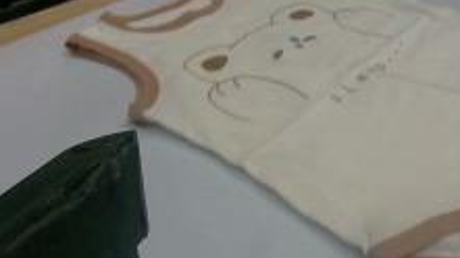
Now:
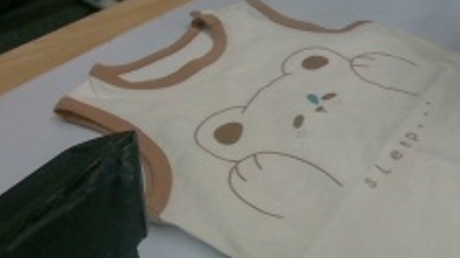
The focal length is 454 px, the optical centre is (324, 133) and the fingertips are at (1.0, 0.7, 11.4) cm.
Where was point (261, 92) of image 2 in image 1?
[248, 35]
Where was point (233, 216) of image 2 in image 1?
[208, 118]
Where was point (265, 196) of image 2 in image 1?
[239, 105]
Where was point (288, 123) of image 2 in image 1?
[268, 56]
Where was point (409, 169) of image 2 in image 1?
[372, 89]
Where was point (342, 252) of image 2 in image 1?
[300, 144]
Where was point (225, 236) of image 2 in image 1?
[199, 130]
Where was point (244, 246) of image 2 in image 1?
[214, 138]
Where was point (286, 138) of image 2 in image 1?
[264, 66]
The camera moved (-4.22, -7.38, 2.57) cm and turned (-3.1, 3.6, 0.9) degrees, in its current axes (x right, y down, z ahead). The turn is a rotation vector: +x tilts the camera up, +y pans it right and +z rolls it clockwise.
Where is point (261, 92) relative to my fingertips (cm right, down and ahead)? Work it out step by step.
Same point in image 1: (248, 35)
Lens distortion: small
Without the rotation = (248, 35) rotated by (3.1, -3.6, -0.9) degrees = (215, 9)
Disparity in y = 9 - 92 = -83 px
Pixels from centre = 9 - 133 = -124 px
Depth = (focal length × move down - pixels from centre × move ahead) / disparity = (454 × (-7.38) - (-124) × 2.57) / (-83) = (-3350.52 - (-318.68)) / (-83) = -3031.84 / (-83) = 36.5 cm
Right of the camera = (x - centre x) × depth / focal length = (261 - 324) × 36.5 / 454 = -5.1 cm
Down from the camera = (y - centre y) × depth / focal length = (92 - 133) × 36.5 / 454 = -3.3 cm
Offset = (right, down, depth) - fingertips = (-5.1, -3.3, 36.5) - (1.0, 0.7, 11.4) = (-6.1, -4.0, 25.1) cm
Would closing now pinch that exact spot? no
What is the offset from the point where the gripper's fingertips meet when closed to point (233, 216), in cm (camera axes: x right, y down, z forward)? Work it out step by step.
Same point in image 1: (208, 118)
Lens distortion: small
Without the rotation = (208, 118) rotated by (3.1, -3.6, -0.9) degrees = (176, 95)
Disparity in y = 95 - 216 = -121 px
Pixels from centre = 95 - 133 = -38 px
Depth = (focal length × move down - pixels from centre × move ahead) / disparity = (454 × (-7.38) - (-38) × 2.57) / (-121) = (-3350.52 - (-97.66)) / (-121) = -3252.86 / (-121) = 26.9 cm
Right of the camera = (x - centre x) × depth / focal length = (233 - 324) × 26.9 / 454 = -5.4 cm
Down from the camera = (y - centre y) × depth / focal length = (216 - 133) × 26.9 / 454 = 4.9 cm
Offset = (right, down, depth) - fingertips = (-5.4, 4.9, 26.9) - (1.0, 0.7, 11.4) = (-6.4, 4.2, 15.5) cm
Would closing now pinch that exact spot? no
